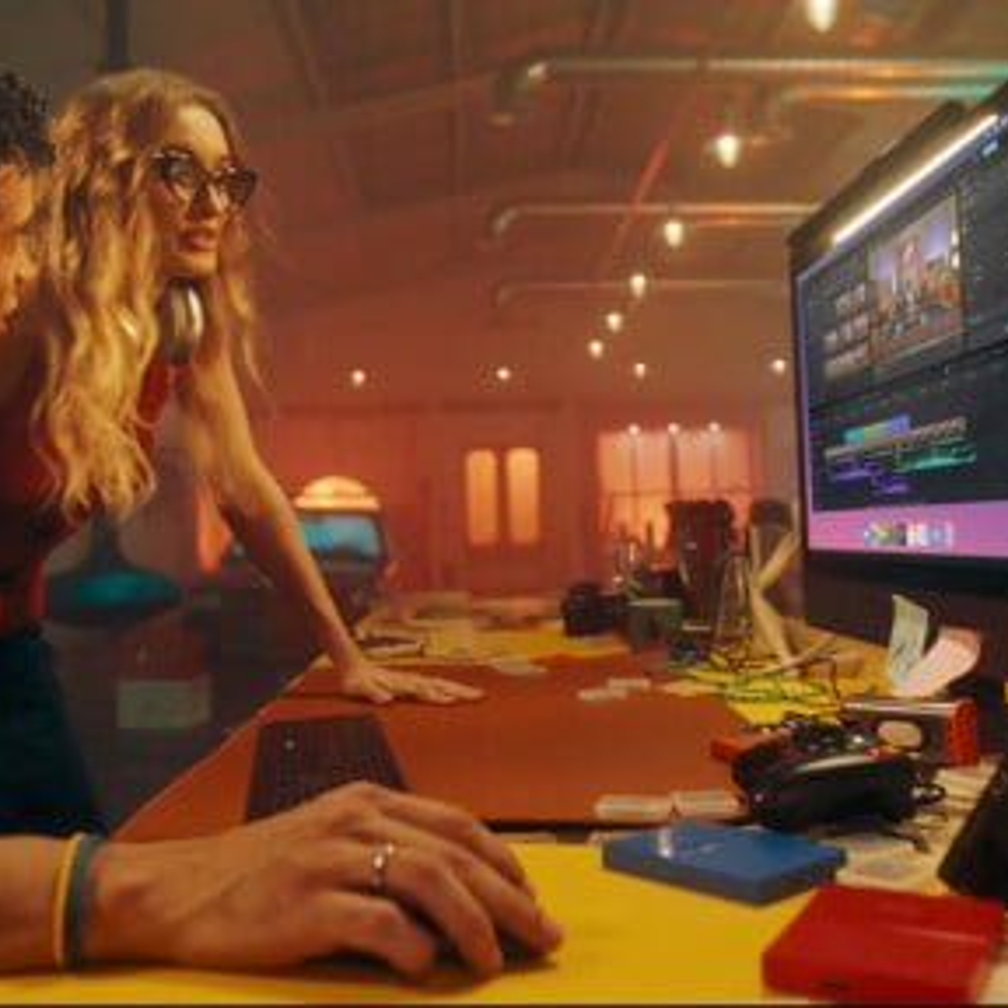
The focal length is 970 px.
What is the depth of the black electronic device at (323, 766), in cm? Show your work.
Endpoints: (245, 804), (404, 773)
Real size ≈ 17.1 cm
Size in pixels = √((404 − 245)² + (804 − 773)²) = 162 px
Distance = focal length × real size ÷ size in pixels = 970 × 17.1 ÷ 162 = 102.4 cm
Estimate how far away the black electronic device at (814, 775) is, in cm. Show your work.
Endpoints: (731, 776), (918, 764)
Real size ≈ 14.2 cm
Size in pixels = √((918 − 731)² + (776 − 764)²) = 187 px
Distance = focal length × real size ÷ size in pixels = 970 × 14.2 ÷ 187 = 73.7 cm
